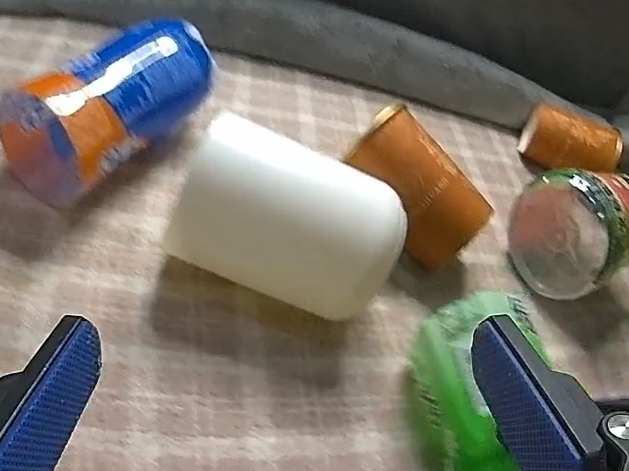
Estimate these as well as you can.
In the image, which direction should the orange cup at (444,206) be nudged to increase its distance from the white cup at (271,214), left or right?
Right
To get the orange cup at (444,206) out of the picture by the longest sideways route, do I slide it left or right?
Left
